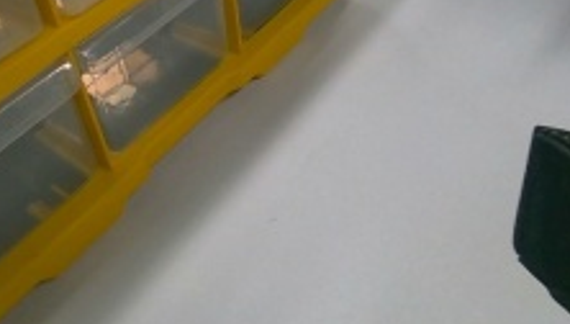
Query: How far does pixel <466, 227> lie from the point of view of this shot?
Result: 30.4 centimeters.
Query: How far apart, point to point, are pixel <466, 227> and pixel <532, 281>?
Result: 3.7 centimeters.
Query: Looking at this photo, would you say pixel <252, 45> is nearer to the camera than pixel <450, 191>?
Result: No.
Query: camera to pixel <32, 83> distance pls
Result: 22.4 centimeters.
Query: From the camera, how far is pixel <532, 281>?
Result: 28.5 centimeters.
